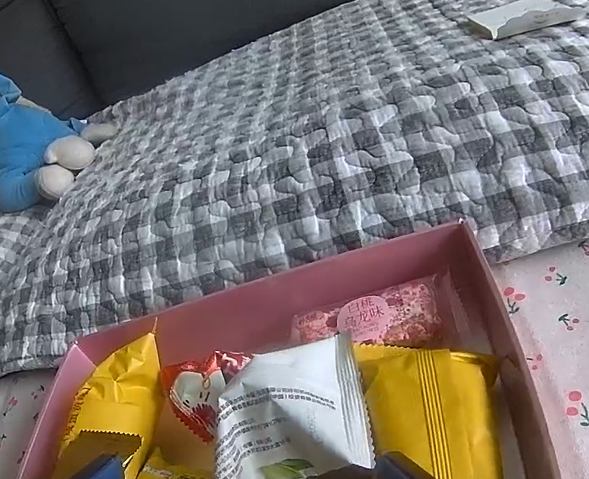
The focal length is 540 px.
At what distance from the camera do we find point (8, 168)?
2.128ft

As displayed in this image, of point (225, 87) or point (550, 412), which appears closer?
point (550, 412)

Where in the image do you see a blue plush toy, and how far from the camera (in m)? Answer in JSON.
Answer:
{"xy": [1, 142], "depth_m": 0.649}

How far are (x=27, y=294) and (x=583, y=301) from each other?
1.352 feet

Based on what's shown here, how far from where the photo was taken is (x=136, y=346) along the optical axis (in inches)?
10.74

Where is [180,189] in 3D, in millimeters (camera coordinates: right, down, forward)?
(-84, -38, 397)

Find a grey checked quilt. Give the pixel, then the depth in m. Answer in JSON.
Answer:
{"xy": [399, 134], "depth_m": 0.327}

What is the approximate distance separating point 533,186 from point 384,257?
0.318 feet

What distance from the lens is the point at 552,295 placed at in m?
0.264

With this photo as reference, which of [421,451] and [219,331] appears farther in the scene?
[219,331]

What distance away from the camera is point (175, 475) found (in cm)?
23.0

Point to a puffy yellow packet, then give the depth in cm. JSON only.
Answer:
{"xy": [110, 402], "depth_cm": 25.2}

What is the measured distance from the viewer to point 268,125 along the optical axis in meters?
0.426

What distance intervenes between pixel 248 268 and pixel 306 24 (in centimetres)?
46.5

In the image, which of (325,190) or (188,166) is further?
(188,166)

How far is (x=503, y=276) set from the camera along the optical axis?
0.950ft

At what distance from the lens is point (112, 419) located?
246 mm

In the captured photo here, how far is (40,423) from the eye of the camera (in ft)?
0.883

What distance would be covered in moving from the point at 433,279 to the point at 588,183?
11.1cm

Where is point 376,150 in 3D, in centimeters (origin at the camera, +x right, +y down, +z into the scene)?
(5.1, -5.5, 32.7)
